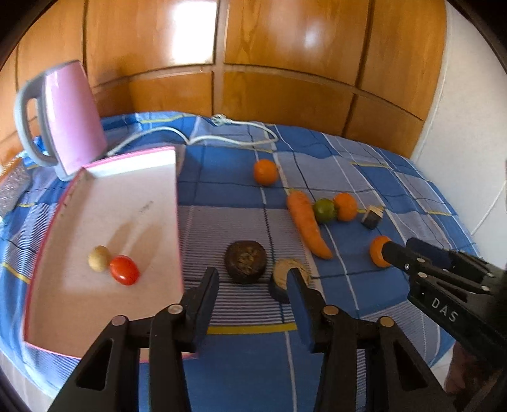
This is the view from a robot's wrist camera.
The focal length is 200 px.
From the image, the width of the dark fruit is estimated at 39 millimetres.
